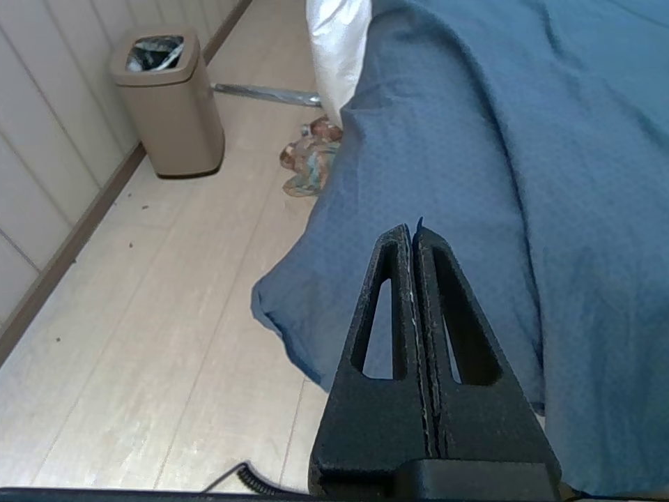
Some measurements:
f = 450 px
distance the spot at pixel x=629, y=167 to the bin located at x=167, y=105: 106.2 cm
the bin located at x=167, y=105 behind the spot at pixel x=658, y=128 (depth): 79.0 cm
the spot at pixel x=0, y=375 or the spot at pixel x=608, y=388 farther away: the spot at pixel x=0, y=375
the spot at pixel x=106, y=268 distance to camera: 113.2 cm
